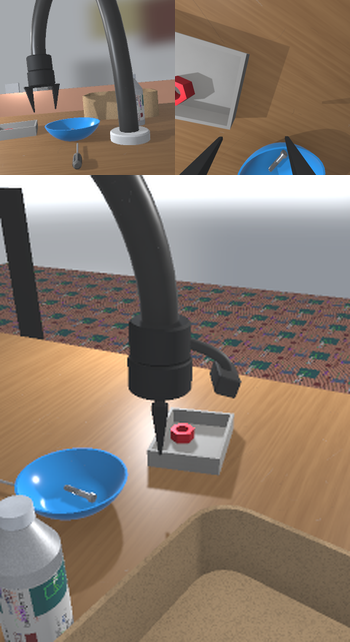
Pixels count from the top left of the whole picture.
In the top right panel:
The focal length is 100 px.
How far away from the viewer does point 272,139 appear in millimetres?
179

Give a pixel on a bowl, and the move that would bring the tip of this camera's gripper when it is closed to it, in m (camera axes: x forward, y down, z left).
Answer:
[284,166], offset (0.095, 0.105, -0.052)

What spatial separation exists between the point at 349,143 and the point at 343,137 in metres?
0.02

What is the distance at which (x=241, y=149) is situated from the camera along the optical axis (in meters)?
0.19

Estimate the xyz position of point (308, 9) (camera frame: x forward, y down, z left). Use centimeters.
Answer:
(12.0, -9.6, -5.7)

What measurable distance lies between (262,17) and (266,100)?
11.2cm

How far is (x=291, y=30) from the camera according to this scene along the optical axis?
0.13 m

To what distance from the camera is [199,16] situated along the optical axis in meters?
0.12

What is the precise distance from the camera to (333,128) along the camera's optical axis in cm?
17.2

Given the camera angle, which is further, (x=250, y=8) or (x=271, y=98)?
(x=271, y=98)

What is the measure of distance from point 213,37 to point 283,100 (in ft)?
0.43

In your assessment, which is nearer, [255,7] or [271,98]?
[255,7]

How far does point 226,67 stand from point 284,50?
0.08 metres

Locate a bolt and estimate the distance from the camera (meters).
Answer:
[278,160], 0.177 meters

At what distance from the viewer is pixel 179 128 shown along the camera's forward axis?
0.17 meters

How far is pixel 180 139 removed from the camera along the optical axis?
0.18m

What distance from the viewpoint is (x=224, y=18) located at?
0.12m

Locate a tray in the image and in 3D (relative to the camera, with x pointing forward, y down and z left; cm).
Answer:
(203, 74), at (14.2, -1.7, 8.1)

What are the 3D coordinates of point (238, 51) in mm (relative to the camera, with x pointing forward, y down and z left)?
(110, -39, 26)
